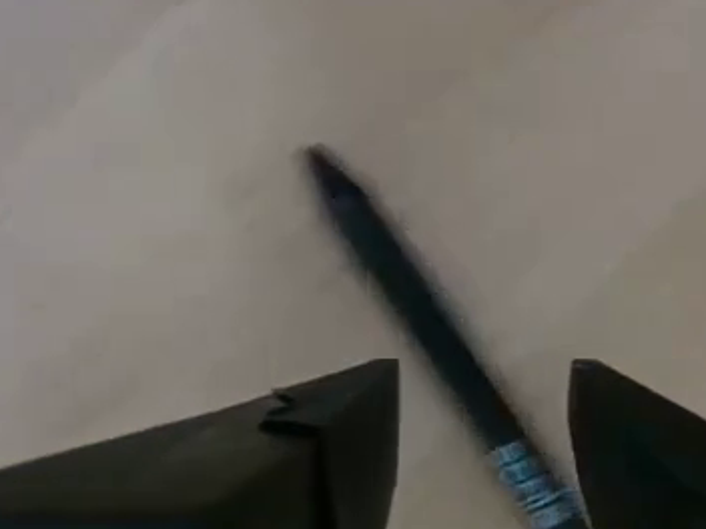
<question>Need depth of point (678, 303) from the camera. Measure in mm. Return JSON.</question>
<answer>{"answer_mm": 131}</answer>
<question>Say how far point (678, 303) is from the thin black pen located at (428, 343). Measure in mm. Return JSON.</question>
<answer>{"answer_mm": 55}</answer>
<question>Is point (251, 451) nearer the camera than the thin black pen located at (428, 343), or is it the reverse? Return JSON.</question>
<answer>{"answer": "point (251, 451)"}</answer>
